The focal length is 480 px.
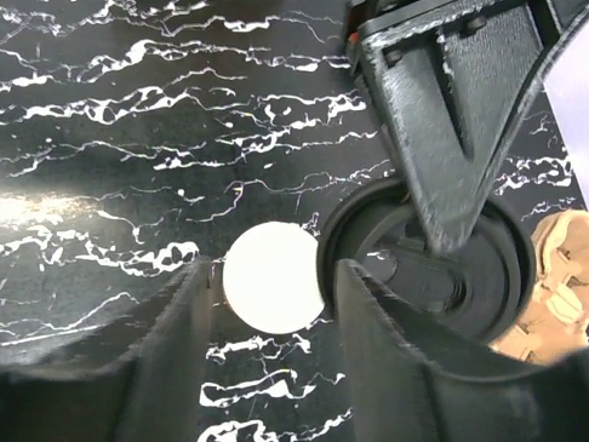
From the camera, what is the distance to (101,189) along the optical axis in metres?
0.44

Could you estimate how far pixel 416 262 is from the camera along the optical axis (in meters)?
0.19

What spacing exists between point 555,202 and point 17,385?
0.67m

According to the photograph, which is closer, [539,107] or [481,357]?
[481,357]

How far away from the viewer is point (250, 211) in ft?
1.58

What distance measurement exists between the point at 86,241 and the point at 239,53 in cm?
25.9

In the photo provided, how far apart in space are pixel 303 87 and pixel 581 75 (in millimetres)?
358

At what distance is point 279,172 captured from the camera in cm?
50.1

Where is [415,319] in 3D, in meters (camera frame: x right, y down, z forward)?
(0.024, 0.020, 0.096)

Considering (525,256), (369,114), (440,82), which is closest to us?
(440,82)

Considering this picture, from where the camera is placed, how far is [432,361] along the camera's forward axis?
72 mm

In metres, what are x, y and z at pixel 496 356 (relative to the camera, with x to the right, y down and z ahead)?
(0.032, 0.021, 0.076)

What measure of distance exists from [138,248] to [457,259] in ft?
1.08

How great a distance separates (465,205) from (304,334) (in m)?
0.33

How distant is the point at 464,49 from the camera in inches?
6.38

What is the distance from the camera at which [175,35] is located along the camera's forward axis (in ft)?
1.65

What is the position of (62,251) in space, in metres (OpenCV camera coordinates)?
(-0.209, 0.027, 0.421)

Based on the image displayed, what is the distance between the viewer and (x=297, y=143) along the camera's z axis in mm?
516

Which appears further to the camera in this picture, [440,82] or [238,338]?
[238,338]

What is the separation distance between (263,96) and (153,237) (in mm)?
195

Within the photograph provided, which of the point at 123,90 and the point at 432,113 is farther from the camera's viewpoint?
the point at 123,90

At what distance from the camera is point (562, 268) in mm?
545

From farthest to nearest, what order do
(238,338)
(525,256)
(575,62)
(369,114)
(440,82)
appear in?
(575,62) > (369,114) > (238,338) > (525,256) > (440,82)
